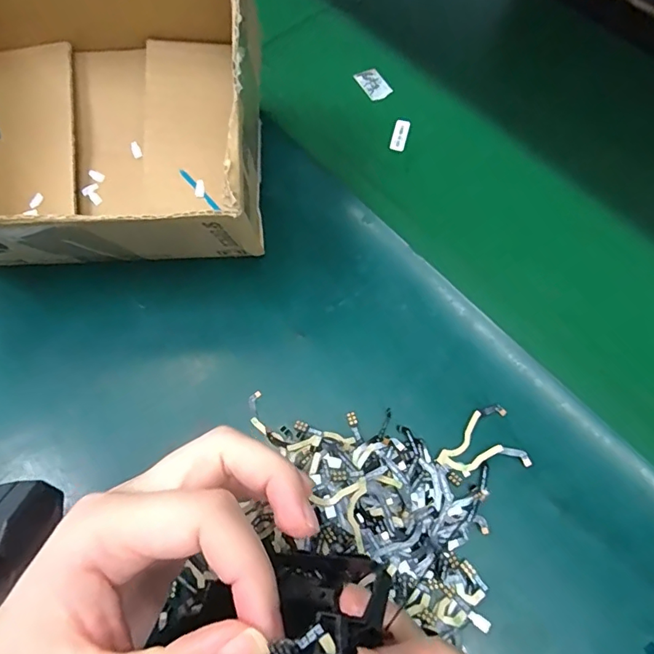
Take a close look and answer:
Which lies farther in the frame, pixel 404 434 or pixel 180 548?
pixel 404 434

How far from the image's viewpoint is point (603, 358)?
1.132 ft

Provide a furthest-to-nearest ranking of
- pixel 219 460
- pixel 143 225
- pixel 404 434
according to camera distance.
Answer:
pixel 404 434 > pixel 143 225 > pixel 219 460

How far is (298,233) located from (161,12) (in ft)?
0.52

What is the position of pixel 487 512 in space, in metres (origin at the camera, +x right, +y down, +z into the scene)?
(0.085, 0.098, 0.253)

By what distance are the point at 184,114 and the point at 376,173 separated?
14.1 cm

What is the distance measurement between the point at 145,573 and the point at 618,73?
0.57 m

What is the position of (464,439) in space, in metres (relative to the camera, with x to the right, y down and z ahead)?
(0.077, 0.063, 0.266)

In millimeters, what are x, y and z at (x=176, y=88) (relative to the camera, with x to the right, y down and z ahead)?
(-99, -156, 313)

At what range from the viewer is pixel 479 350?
11.30 inches

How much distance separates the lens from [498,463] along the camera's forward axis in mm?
261

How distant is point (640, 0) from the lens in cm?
42.3

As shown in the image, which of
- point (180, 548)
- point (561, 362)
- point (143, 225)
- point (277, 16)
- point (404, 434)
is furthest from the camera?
point (277, 16)

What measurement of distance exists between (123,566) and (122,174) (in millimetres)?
266

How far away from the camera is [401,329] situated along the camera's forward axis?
11.59 inches

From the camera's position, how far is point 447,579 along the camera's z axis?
0.24 meters

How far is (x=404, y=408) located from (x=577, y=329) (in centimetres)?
17.0

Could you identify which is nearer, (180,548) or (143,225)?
(180,548)

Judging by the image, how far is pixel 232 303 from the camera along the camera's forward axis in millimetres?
309

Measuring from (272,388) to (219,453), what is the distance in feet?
0.36

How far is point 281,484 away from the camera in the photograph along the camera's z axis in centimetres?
16.7

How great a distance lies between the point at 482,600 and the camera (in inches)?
9.35

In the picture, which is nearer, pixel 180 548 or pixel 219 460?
pixel 180 548
